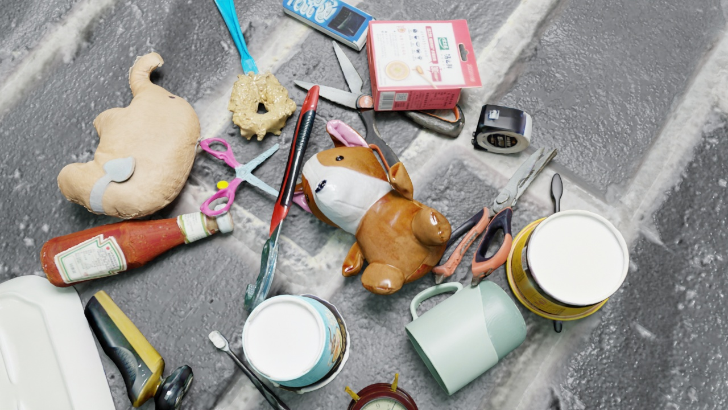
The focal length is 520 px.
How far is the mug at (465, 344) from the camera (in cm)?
56.6
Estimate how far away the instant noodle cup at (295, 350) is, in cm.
53.9
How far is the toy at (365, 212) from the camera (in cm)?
58.0
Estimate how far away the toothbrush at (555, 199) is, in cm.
61.6
